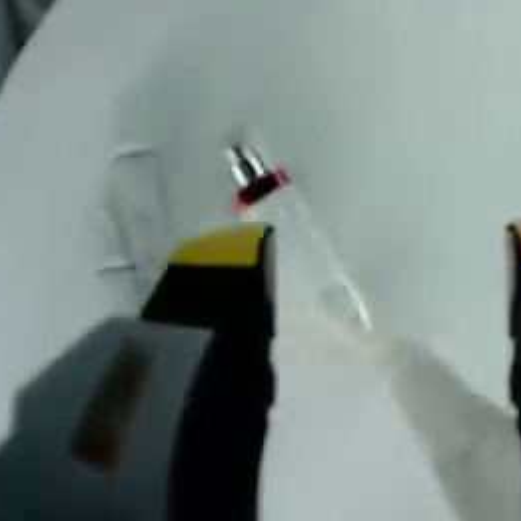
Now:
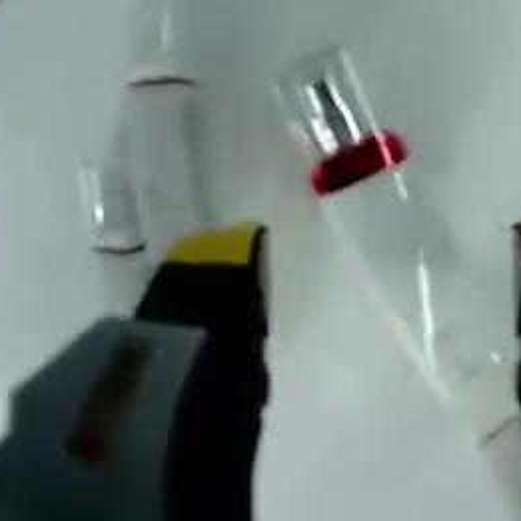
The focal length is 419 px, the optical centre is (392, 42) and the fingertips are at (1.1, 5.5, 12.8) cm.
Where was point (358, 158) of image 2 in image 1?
[261, 193]
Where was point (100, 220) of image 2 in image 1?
[101, 253]
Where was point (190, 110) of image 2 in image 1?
[160, 174]
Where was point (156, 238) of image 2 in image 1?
[148, 263]
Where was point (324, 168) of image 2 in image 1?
[242, 201]
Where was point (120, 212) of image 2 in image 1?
[117, 247]
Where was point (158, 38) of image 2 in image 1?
[134, 126]
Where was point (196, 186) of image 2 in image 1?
[168, 228]
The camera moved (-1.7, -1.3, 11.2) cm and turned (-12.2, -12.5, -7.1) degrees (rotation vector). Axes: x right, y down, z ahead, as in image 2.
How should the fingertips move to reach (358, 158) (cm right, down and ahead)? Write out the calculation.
In image 1: (261, 193)
Lens distortion: too large to triangulate
Depth by eye ≈ 14.1 cm
Right of the camera = (x - centre x) * depth / focal length = (358 - 392) * 14.1 / 419 = -1.1 cm
Down from the camera = (y - centre y) * depth / focal length = (158 - 42) * 14.1 / 419 = 3.9 cm
Offset = (right, down, depth) - fingertips = (-1.1, 3.9, 14.1) - (1.1, 5.5, 12.8) = (-2.2, -1.6, 1.3) cm
Between the fingers? maybe
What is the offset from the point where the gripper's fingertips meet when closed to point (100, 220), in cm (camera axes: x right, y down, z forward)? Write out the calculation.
In image 1: (101, 253)
Lens distortion: too large to triangulate
Depth by eye ≈ 13.9 cm
Right of the camera ≈ -12.8 cm
Down from the camera ≈ 7.8 cm
Offset = (right, down, depth) - fingertips = (-12.8, 7.8, 13.9) - (1.1, 5.5, 12.8) = (-13.9, 2.3, 1.1) cm
Between the fingers? no
